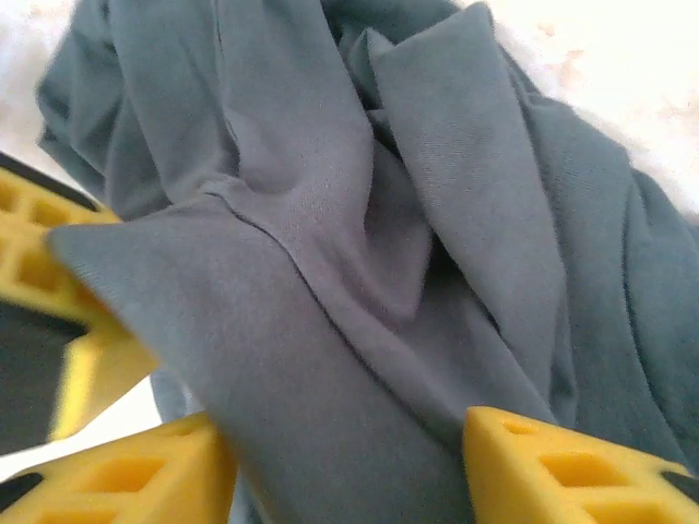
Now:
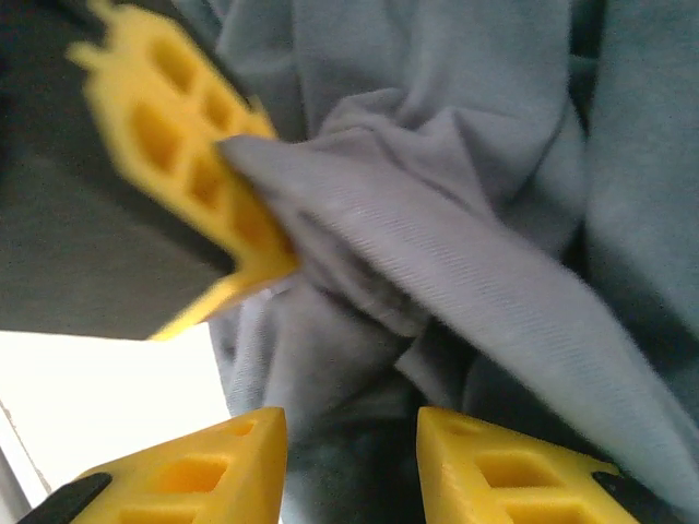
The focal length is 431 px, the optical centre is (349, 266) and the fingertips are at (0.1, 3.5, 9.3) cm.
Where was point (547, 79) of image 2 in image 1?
[358, 134]
